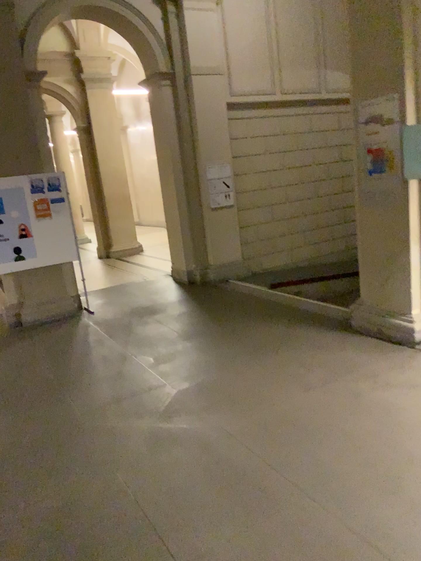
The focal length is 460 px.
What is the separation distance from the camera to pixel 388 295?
4195mm

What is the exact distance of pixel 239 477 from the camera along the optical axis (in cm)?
253

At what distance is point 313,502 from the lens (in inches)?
89.6

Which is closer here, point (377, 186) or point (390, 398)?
point (390, 398)

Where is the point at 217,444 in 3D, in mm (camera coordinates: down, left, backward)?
(1054, -47, -2871)

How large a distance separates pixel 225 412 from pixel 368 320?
74.2 inches

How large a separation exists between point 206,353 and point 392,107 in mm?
2663

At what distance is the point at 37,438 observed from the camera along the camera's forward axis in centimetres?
323

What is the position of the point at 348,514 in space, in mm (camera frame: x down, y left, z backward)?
(1122, -648, -2166)

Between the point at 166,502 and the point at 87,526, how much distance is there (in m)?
0.40

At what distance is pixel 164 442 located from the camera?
297 cm

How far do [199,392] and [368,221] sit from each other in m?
2.17

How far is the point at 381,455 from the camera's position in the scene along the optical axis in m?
2.58

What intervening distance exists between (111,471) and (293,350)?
6.76 ft

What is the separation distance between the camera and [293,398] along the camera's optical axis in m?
3.33

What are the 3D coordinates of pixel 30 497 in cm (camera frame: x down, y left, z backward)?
(124, 100, -259)

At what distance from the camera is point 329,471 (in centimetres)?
249

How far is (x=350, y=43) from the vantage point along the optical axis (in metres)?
4.00

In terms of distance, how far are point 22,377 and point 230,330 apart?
2.09 m
